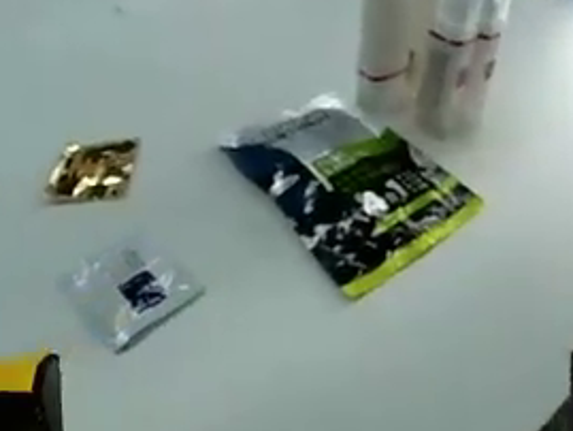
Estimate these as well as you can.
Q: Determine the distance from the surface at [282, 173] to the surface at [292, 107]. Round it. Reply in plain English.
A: Approximately 3 inches.
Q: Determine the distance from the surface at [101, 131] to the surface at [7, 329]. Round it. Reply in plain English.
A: Approximately 7 inches.
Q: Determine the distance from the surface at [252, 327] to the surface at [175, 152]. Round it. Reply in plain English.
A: Approximately 6 inches.
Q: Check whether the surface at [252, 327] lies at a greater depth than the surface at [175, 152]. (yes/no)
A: No
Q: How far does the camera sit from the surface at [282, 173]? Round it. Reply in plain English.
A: 12 inches.
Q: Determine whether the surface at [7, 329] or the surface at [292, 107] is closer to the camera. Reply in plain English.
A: The surface at [7, 329], by the look of it.
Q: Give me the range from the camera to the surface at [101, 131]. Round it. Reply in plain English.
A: Depth: 13 inches.
